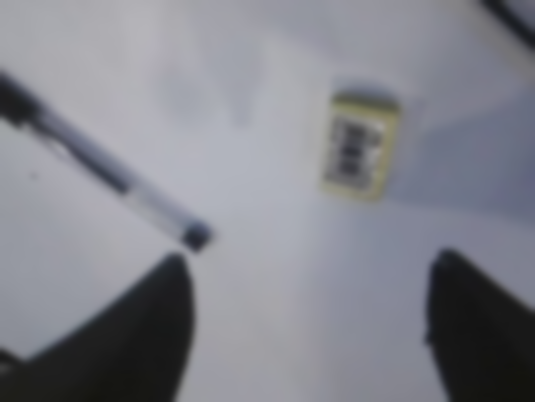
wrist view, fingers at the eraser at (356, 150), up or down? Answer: up
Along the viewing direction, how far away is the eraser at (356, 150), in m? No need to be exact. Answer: roughly 0.15 m
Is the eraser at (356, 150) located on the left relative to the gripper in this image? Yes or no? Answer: no
